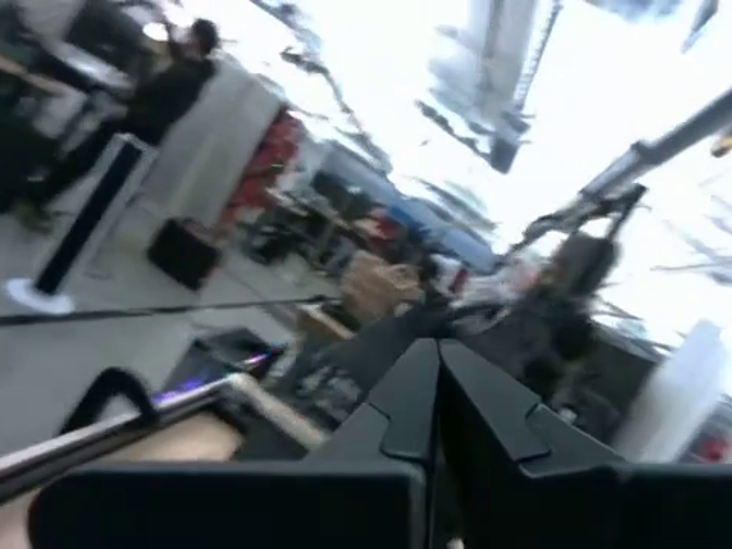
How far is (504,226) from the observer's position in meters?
4.863

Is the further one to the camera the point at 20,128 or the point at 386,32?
the point at 386,32

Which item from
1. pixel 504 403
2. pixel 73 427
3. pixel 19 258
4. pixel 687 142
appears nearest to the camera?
pixel 504 403

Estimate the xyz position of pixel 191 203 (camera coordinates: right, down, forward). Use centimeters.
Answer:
(-160.8, -65.7, 468.0)

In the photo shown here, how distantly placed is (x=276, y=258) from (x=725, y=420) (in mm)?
4676

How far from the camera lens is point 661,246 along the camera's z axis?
4.480m

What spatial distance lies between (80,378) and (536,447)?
247.7cm

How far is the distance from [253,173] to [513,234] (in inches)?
102.75

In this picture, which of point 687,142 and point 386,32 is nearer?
point 687,142

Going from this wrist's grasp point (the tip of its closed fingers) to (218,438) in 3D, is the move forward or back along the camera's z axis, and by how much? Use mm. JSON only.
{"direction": "forward", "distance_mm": 561}

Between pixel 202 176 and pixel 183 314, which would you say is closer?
pixel 183 314

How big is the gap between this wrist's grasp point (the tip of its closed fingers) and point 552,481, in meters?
0.060

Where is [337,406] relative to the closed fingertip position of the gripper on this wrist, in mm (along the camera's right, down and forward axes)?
(-184, 786, 2918)

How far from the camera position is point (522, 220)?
4.837 m

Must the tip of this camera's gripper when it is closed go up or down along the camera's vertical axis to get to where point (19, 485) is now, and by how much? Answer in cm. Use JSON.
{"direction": "down", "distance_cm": 15.4}

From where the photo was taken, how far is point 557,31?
10.196 ft

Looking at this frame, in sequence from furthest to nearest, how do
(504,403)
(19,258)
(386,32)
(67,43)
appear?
(386,32), (67,43), (19,258), (504,403)

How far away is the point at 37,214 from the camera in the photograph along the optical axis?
3539 mm

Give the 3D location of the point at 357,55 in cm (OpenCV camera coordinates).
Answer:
(-7.7, -219.5, 497.1)

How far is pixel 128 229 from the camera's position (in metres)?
4.513

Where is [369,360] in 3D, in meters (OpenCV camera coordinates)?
(0.002, 0.046, 0.265)

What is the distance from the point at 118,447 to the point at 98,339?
2.297 metres

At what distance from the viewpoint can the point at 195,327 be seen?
3439mm

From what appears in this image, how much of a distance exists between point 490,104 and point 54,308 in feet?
12.252

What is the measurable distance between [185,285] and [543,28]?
3.212 m

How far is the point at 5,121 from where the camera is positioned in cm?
290.7

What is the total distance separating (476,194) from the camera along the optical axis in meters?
4.909
